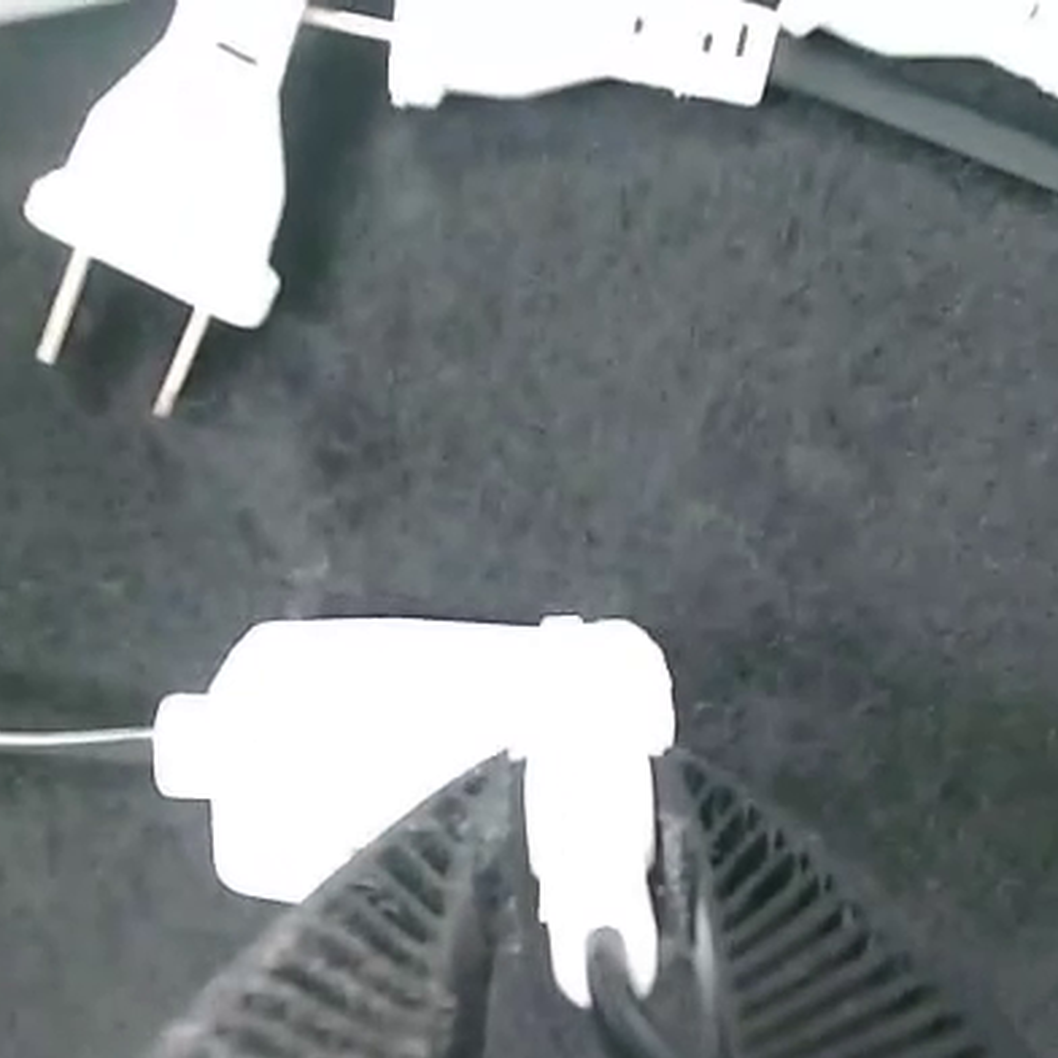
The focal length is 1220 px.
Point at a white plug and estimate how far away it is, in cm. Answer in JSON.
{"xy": [454, 47], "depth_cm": 12.4}
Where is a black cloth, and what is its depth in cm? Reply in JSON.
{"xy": [994, 527], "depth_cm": 14.6}
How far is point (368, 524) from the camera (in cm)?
14.3
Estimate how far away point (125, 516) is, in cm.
14.2
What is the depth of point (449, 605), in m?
0.146
